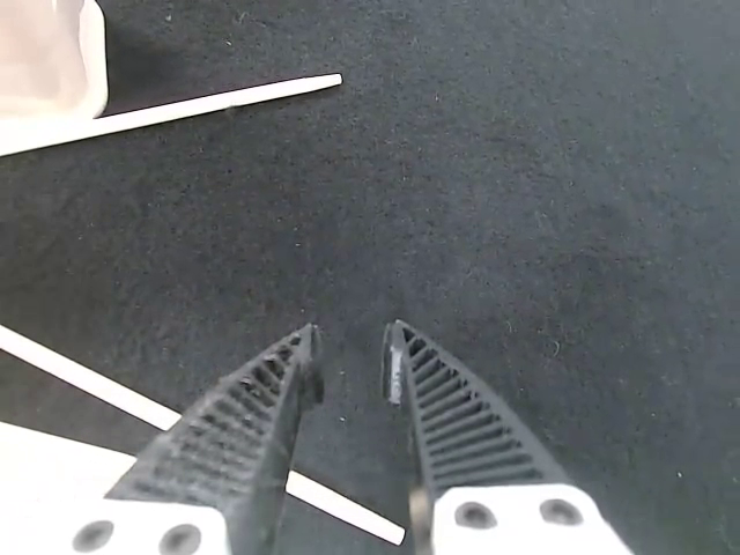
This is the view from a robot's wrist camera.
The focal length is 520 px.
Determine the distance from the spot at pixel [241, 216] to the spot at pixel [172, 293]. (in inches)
Approx. 1.4in.
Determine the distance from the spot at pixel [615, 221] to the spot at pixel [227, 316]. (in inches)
Approx. 6.1in.
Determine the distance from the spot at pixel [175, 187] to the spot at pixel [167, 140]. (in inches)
Approx. 0.8in.
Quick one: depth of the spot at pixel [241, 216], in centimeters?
Approx. 19.3cm.
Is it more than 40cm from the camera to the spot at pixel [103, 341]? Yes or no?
No.
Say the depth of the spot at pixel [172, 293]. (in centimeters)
Approx. 18.1cm.
